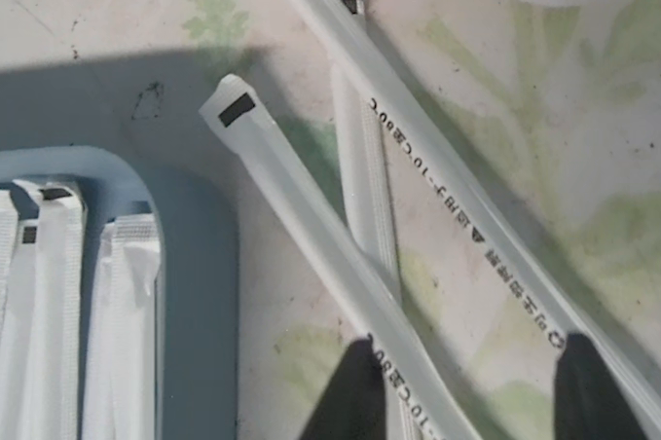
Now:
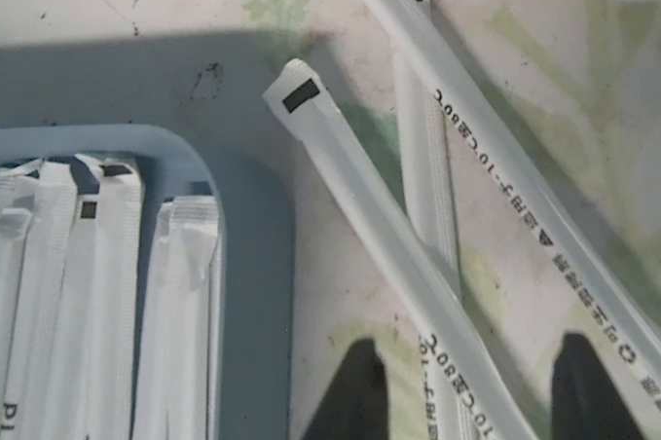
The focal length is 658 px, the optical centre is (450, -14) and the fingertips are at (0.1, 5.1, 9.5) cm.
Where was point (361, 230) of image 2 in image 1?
[299, 239]
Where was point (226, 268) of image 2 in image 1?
[167, 284]
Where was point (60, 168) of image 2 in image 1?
[0, 195]
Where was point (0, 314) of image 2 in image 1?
out of view
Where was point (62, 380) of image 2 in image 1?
[6, 406]
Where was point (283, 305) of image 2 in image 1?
[228, 317]
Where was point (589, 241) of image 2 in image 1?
[520, 236]
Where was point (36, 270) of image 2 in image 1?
out of view
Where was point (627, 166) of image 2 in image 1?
[554, 163]
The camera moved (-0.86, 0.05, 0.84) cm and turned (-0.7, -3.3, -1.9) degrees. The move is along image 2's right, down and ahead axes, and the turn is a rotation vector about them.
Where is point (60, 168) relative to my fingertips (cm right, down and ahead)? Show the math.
In image 1: (0, 195)
Lens distortion: small
Corrected for the turn = (0, 195) rotated by (0.7, 3.3, 1.9) degrees = (49, 165)
Shift in x = 49 − 60 = -11 px
Pixels from centre = 49 − 450 = -401 px
Depth = (focal length × move right − pixels from centre × move ahead) ÷ shift = (658 × (-0.86) − (-401) × 0.84) ÷ (-11) = (-565.88 − (-336.84)) ÷ (-11) = -229.04 ÷ (-11) = 20.8 cm
Right of the camera ≈ -12.4 cm
Down from the camera ≈ 5.4 cm
Offset = (right, down, depth) − fingertips = (-12.4, 5.4, 20.8) − (0.1, 5.1, 9.5) = (-12.5, 0.3, 11.3) cm
Would the fingertips close on that exact spot? no
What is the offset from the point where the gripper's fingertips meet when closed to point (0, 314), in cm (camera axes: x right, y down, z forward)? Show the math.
In image 1: out of view, so can't triangulate
Depth by eye ≈ 19.9 cm
Right of the camera ≈ -13.7 cm
Down from the camera ≈ 9.3 cm
Offset = (right, down, depth) − fingertips = (-13.7, 9.3, 19.9) − (0.1, 5.1, 9.5) = (-13.8, 4.2, 10.4) cm
Would the fingertips close on that exact spot? no
